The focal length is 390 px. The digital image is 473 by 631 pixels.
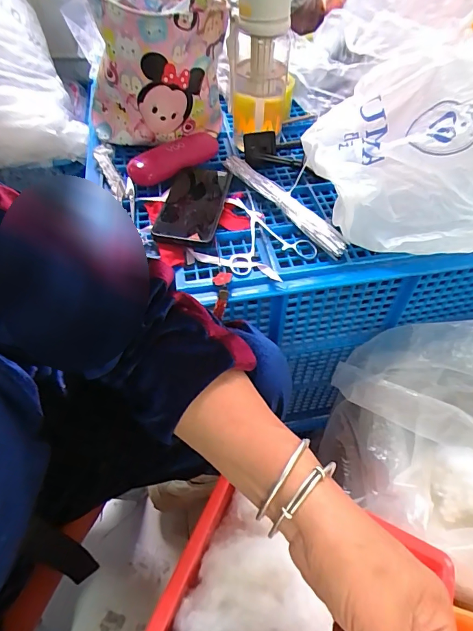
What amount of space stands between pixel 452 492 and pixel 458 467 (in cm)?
3.5

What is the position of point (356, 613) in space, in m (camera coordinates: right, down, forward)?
(0.064, 0.159, 0.218)

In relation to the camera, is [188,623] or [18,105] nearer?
[188,623]

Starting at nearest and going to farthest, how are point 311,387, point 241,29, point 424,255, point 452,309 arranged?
point 424,255 → point 241,29 → point 452,309 → point 311,387

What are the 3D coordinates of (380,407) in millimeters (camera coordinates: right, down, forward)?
(189, 120, 521)

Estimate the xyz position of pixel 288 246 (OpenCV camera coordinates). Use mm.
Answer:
(67, -90, 506)

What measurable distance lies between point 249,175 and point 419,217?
23.9 centimetres

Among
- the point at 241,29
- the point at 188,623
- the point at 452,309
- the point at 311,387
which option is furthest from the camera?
the point at 311,387

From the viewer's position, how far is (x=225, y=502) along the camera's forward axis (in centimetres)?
46.3

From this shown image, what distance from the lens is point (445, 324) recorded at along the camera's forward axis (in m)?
0.501

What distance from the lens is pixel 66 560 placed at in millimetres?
464

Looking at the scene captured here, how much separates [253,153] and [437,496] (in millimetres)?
560

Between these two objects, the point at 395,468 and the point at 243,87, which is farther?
the point at 243,87

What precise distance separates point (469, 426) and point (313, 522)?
0.332m

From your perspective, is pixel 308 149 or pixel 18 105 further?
pixel 18 105

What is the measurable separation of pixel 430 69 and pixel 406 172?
11.2 centimetres

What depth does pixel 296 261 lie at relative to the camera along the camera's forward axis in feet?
1.632

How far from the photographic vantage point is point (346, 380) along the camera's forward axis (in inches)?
21.70

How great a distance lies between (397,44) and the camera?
0.508 m

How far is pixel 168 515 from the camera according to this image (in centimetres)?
77.5

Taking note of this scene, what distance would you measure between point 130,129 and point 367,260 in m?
0.406

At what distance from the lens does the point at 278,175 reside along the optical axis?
62.7 cm

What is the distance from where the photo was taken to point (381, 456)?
1.702 feet
